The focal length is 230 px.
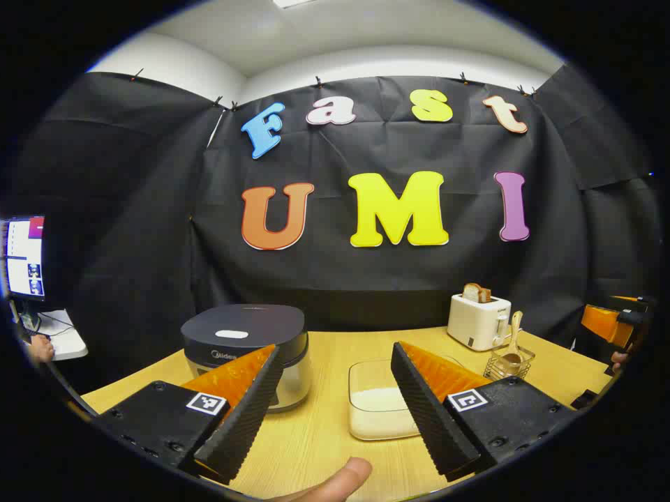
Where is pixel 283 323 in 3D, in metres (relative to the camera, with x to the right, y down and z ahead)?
(-0.088, 0.140, 0.354)

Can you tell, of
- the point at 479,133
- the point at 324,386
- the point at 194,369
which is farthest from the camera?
the point at 479,133

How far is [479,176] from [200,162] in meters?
1.243

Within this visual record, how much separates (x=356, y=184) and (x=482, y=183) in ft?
1.510

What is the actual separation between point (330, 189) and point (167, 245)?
73.5cm

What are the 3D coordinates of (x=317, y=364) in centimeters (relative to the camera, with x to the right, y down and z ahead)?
(-4.7, 32.5, 49.3)

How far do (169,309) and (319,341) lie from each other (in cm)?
65.8

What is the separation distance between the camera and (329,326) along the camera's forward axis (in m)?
0.767

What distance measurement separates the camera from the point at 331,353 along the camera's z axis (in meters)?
0.565

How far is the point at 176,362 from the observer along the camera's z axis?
39.2 centimetres

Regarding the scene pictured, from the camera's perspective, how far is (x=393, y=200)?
2.317ft

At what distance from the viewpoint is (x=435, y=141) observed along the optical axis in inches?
26.01

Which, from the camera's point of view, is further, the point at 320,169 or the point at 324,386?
the point at 320,169

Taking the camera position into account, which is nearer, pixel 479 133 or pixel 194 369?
pixel 194 369

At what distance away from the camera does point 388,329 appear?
734mm

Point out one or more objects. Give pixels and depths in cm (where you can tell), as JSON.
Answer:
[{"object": "table", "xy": [320, 445]}, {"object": "wire chopstick holder", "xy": [509, 362]}, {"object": "white toaster", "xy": [479, 320], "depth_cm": 46.6}, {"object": "rice cooker", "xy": [243, 341], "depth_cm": 25.7}, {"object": "wooden spoon", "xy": [514, 335], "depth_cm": 29.3}, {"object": "monitor", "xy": [24, 259]}]

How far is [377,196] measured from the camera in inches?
28.45

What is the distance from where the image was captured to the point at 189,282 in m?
0.825
